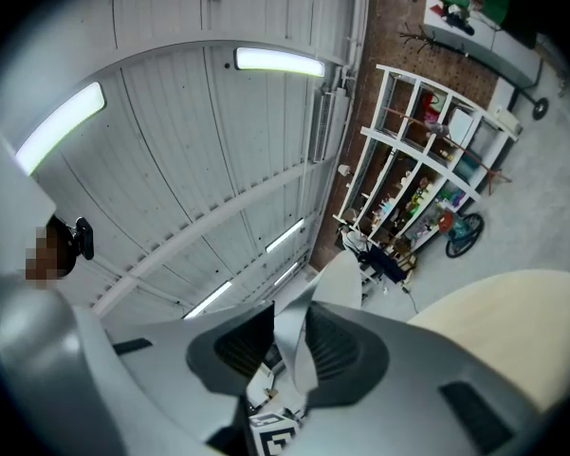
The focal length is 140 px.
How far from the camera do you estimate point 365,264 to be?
230.0cm

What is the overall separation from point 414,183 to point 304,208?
8.834ft

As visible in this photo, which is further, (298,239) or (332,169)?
(298,239)

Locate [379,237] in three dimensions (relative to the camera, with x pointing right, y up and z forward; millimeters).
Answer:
(2295, -221, 3036)

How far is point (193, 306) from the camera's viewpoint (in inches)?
104.18

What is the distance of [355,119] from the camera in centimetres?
217.3

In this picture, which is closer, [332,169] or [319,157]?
[319,157]

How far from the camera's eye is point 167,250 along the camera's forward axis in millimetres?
1476

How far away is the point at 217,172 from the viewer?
1.613 m

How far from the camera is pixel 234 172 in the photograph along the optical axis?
5.889 ft

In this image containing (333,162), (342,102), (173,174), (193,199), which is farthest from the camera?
(333,162)

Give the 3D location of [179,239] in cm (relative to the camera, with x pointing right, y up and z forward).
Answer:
(-132.8, -13.6, 157.0)

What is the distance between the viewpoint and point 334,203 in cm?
380.2

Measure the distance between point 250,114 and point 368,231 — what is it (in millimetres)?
3403

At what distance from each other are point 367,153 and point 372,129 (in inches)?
18.14

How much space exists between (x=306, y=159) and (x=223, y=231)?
191.5cm

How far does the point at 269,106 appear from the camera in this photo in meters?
1.510

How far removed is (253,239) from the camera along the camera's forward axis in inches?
118.84

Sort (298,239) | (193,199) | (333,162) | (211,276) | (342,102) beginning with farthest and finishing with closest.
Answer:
(298,239) → (333,162) → (211,276) → (342,102) → (193,199)

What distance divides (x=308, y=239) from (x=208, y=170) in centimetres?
447.2

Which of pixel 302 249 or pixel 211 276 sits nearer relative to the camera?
pixel 211 276

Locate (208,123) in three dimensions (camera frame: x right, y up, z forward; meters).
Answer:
(-0.797, 1.073, 1.186)

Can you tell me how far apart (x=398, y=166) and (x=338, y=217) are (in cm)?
166.4
